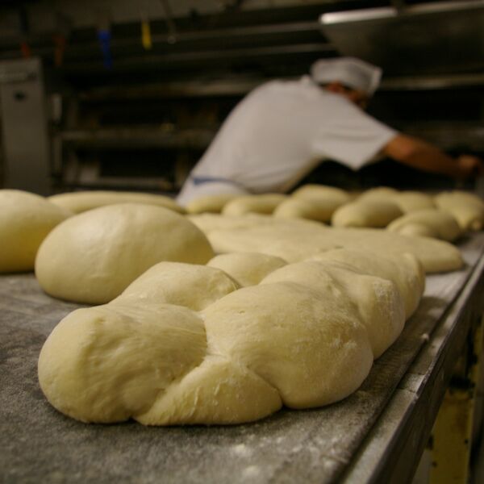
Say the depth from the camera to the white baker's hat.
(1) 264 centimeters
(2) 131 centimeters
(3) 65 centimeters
(1)
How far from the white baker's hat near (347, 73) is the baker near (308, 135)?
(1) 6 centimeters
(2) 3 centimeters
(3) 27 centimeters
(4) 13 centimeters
(3)
